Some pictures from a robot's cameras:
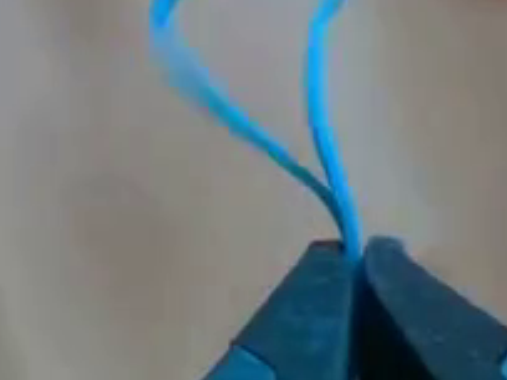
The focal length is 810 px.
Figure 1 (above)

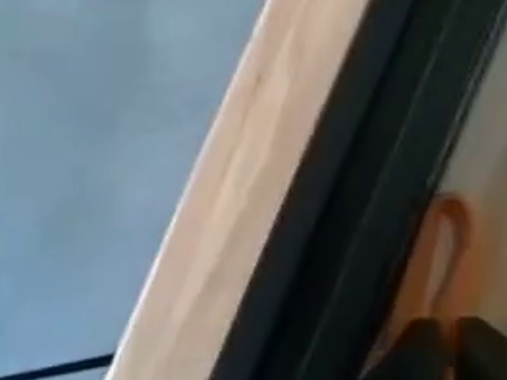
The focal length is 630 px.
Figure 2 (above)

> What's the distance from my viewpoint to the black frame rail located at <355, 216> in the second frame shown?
I'd say 95 mm.
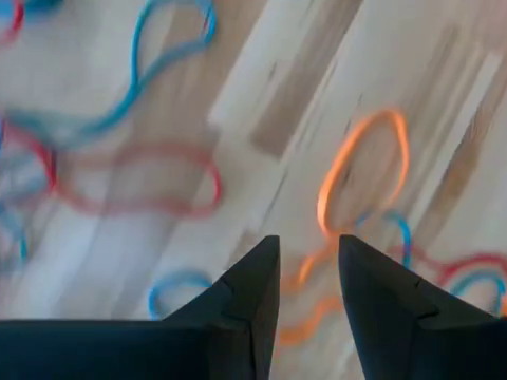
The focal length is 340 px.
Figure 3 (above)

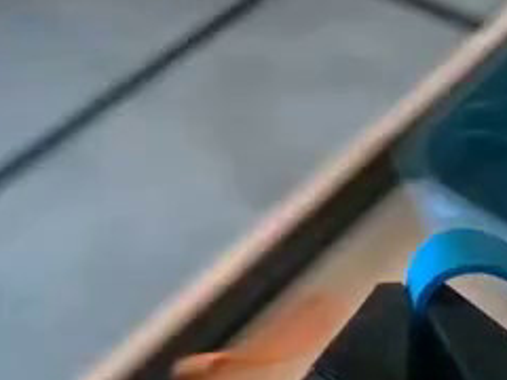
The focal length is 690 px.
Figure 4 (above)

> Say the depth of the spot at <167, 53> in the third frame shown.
Maybe 175 mm.
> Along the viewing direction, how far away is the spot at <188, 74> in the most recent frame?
About 1893 mm.
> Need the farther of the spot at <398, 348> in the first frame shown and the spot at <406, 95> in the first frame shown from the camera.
I'd go with the spot at <406, 95> in the first frame shown.
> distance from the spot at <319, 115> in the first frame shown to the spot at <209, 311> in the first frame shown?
About 44 mm.
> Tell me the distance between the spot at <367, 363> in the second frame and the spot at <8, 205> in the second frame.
Estimated: 1179 mm.
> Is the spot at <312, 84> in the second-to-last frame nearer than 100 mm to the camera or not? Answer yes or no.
No.
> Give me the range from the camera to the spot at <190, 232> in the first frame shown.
Roughly 160 mm.
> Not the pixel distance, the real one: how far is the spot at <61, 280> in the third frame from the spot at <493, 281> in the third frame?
About 241 mm apart.
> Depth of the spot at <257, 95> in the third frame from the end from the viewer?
The camera is 116 mm from the spot at <257, 95> in the third frame from the end.
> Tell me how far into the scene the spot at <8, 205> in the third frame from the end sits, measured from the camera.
I'd say 1200 mm.
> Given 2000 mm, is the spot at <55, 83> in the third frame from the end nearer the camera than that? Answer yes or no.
Yes.
